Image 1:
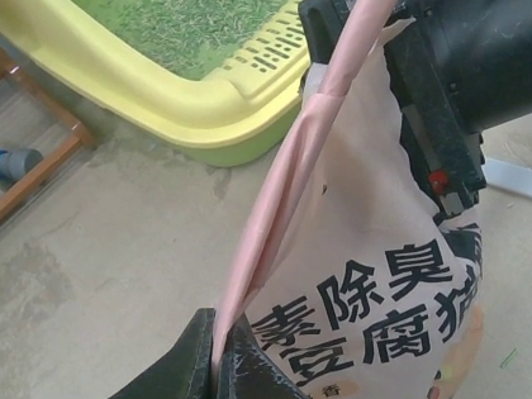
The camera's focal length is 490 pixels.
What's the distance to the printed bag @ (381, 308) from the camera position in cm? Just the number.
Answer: 17.7
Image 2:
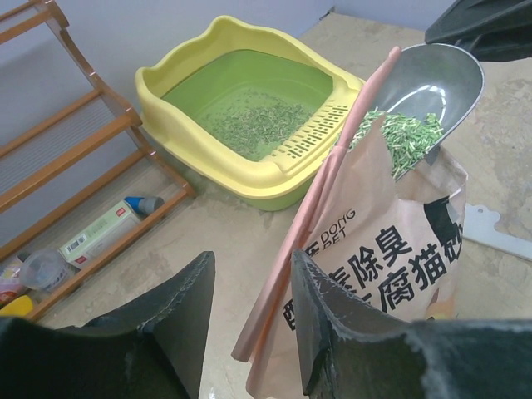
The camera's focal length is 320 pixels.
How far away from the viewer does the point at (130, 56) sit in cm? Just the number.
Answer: 58.7
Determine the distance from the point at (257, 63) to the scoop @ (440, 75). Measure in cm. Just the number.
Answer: 44.6
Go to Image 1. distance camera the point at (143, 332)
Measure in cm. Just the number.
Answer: 38.3
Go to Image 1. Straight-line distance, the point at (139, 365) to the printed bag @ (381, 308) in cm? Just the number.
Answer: 25.5
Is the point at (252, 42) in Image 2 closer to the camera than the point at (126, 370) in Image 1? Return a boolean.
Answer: False
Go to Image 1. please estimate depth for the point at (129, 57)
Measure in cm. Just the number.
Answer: 37.2
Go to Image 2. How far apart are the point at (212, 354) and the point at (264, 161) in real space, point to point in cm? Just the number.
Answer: 25.1
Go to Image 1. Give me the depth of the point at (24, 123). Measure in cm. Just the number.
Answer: 51.8
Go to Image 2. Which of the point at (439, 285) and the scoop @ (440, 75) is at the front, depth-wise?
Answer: point at (439, 285)
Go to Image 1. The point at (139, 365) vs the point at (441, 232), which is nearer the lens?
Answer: point at (441, 232)
